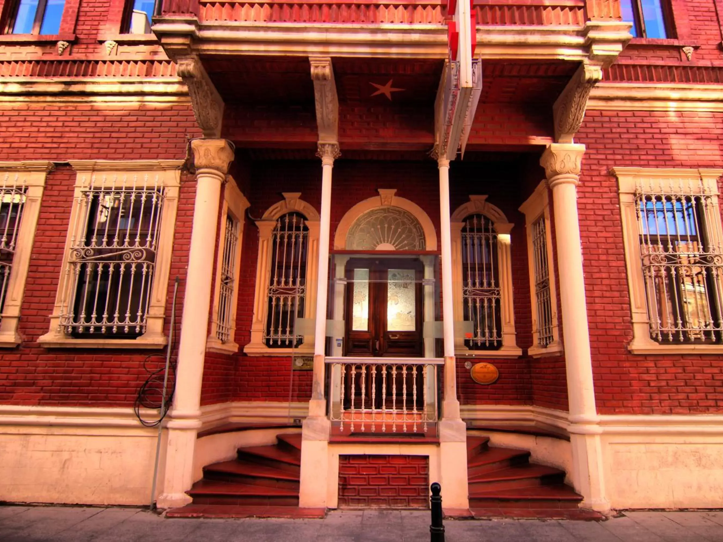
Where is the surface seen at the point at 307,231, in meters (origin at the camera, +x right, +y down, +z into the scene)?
(-0.92, -0.68, 7.88)

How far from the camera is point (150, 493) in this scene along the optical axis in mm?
5652

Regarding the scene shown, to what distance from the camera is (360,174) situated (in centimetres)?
787

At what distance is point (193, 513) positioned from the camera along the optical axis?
5.20 meters

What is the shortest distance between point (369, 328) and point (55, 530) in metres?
4.64

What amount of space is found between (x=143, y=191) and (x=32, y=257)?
5.79 ft

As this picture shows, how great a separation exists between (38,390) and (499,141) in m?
7.01

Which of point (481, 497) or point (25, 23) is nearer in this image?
point (481, 497)

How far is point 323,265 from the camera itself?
19.8ft

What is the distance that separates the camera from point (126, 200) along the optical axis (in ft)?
22.2

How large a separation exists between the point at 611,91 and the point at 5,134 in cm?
903

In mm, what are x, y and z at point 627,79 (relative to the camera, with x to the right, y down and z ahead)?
(3994, -2876, 6742)

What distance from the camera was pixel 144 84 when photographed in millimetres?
6998

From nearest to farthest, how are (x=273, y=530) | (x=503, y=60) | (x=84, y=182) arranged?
1. (x=273, y=530)
2. (x=503, y=60)
3. (x=84, y=182)

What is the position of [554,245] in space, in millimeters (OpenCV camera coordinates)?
(2735, -366, 6392)

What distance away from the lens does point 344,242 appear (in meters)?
7.62

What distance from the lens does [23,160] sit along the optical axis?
6922 millimetres

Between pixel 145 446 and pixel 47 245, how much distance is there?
3.17 meters

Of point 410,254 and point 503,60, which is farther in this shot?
point 410,254

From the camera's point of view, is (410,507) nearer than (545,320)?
Yes

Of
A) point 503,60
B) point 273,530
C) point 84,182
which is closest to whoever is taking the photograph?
point 273,530

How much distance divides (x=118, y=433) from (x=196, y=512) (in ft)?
4.95

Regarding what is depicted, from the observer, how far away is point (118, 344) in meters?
6.09
